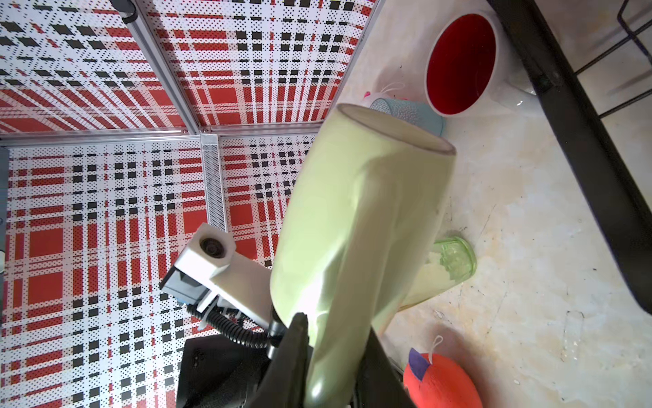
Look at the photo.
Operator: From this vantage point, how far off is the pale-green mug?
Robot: 7.2 cm
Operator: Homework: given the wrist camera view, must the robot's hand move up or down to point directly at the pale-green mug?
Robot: up
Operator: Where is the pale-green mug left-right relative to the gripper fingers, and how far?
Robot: right: 0.3 cm
